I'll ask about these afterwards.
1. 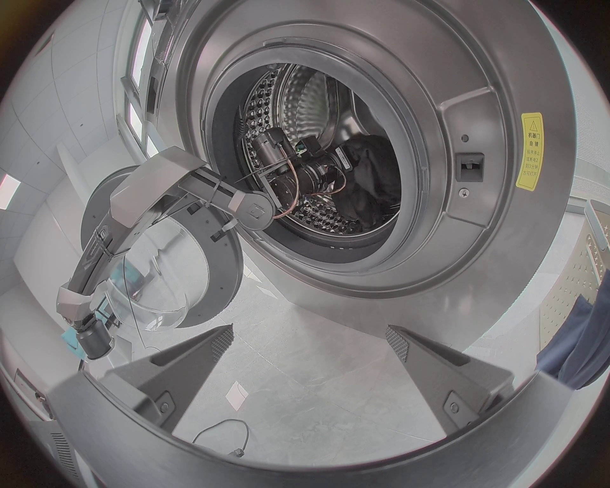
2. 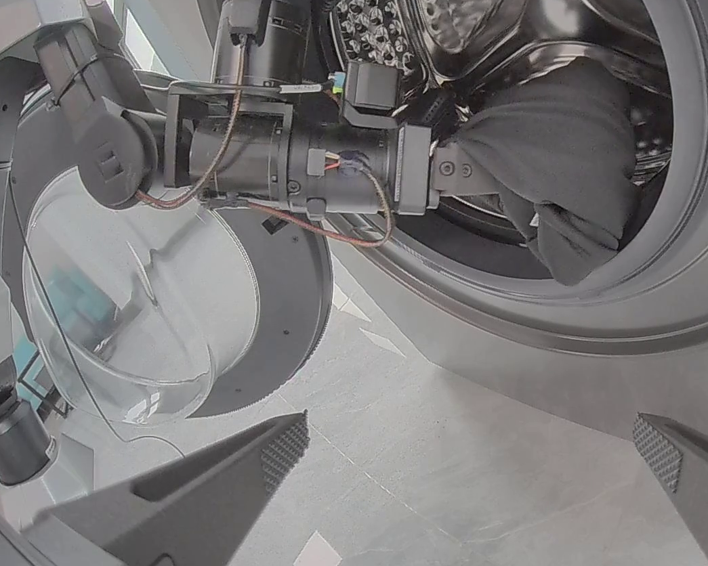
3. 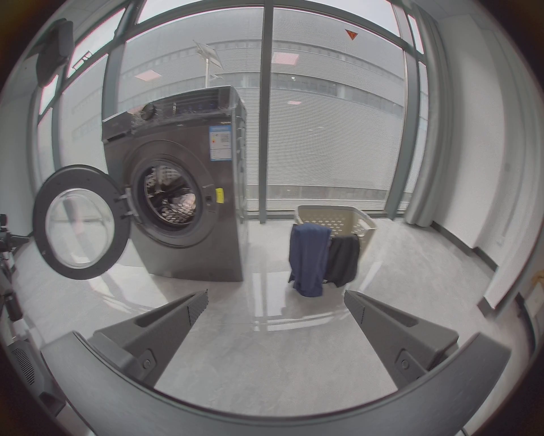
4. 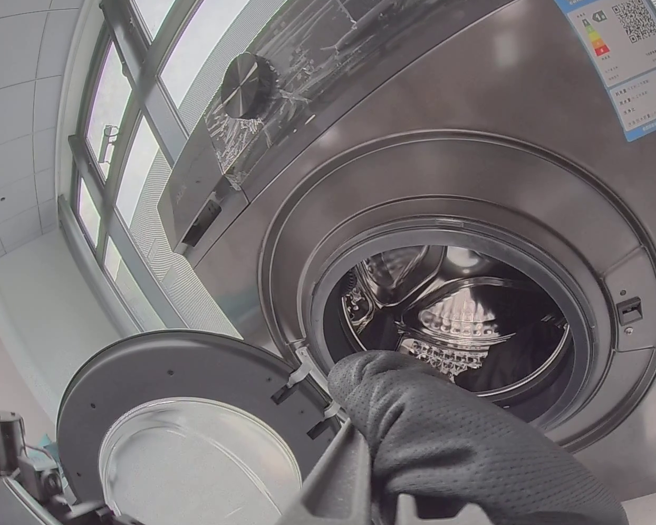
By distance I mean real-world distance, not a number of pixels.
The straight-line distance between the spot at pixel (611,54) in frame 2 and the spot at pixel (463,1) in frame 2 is twenty-two centimetres.
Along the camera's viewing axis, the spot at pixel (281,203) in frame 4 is twenty-seven centimetres out.
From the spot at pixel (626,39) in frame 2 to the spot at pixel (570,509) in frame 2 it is fifty-eight centimetres.
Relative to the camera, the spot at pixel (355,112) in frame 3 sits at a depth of one hundred five centimetres.
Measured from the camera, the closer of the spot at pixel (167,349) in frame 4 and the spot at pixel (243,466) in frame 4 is the spot at pixel (243,466) in frame 4.
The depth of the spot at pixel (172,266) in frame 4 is two hundred nine centimetres.
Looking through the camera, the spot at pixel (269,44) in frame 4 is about twenty centimetres away.
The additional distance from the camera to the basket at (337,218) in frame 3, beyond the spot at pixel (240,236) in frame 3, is nineteen centimetres.
